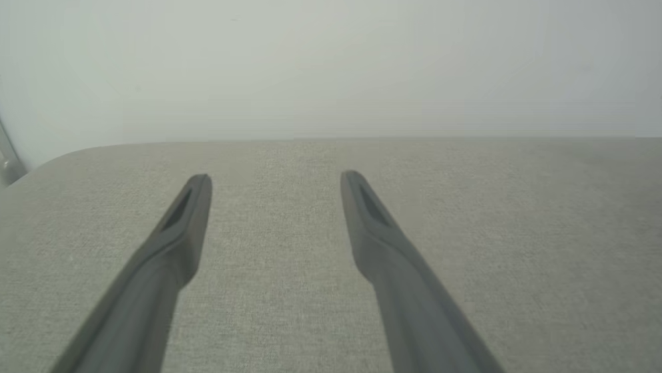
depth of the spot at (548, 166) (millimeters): 413
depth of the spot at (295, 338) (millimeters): 218
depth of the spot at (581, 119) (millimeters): 701
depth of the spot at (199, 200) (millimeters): 89
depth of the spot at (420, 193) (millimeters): 355
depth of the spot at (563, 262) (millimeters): 281
